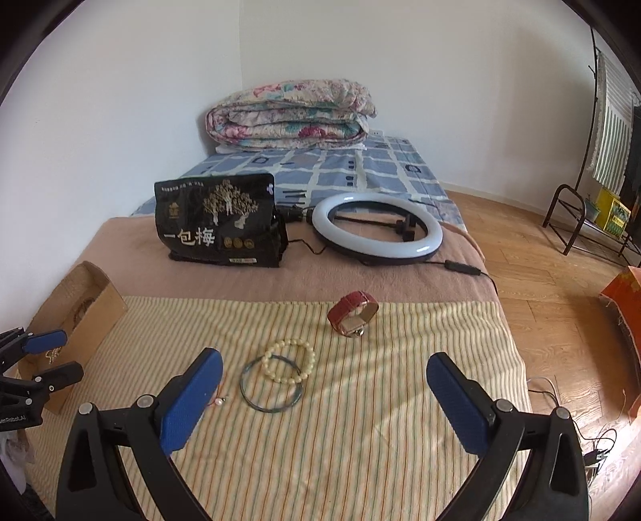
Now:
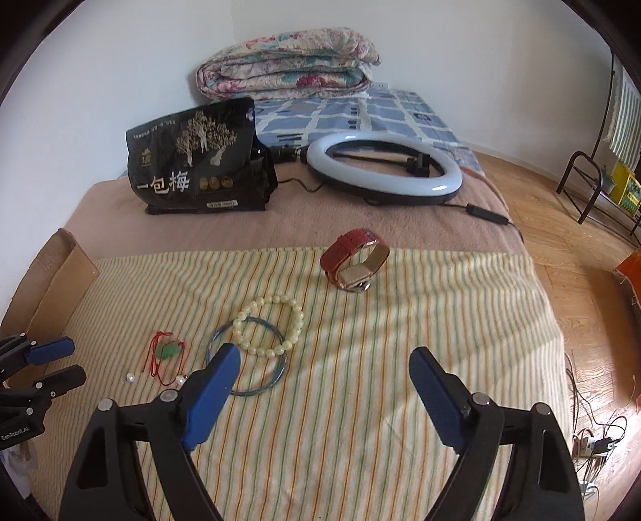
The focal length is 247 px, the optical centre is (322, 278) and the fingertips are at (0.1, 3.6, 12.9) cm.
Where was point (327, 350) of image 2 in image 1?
[333, 379]
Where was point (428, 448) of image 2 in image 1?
[409, 447]
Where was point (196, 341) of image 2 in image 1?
[230, 372]
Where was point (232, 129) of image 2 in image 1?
[255, 199]
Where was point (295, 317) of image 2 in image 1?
[309, 355]
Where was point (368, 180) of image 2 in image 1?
[363, 245]
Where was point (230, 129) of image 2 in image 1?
[252, 199]
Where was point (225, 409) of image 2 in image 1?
[256, 422]
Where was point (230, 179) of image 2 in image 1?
[252, 241]
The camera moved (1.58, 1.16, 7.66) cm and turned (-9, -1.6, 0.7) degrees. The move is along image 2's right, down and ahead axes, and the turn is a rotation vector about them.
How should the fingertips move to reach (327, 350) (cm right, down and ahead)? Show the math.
In image 1: (333, 379)
Lens distortion: too large to triangulate
Depth by eye ≈ 18.7 cm
Right of the camera ≈ 0.5 cm
Down from the camera ≈ 5.7 cm
From the fingertips = (right, down, depth) - fingertips = (0.5, 5.7, 18.7) - (0.1, 3.6, 12.9) = (0.4, 2.1, 5.8) cm
Between the fingers? no
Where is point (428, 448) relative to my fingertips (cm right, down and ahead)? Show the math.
In image 1: (409, 447)
Lens distortion: too large to triangulate
Depth by eye ≈ 13.6 cm
Right of the camera ≈ 7.8 cm
Down from the camera ≈ 12.4 cm
From the fingertips = (right, down, depth) - fingertips = (7.8, 12.4, 13.6) - (0.1, 3.6, 12.9) = (7.7, 8.8, 0.7) cm
Between the fingers? no
